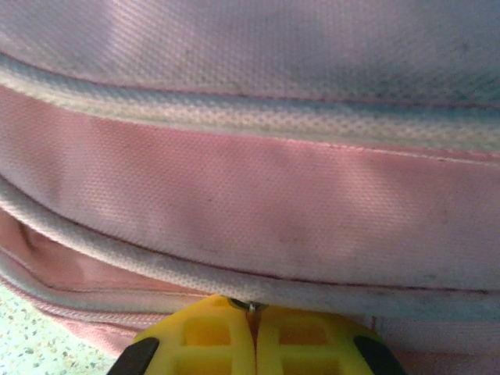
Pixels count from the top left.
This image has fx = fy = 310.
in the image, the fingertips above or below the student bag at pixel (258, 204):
below
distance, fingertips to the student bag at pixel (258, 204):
4 cm
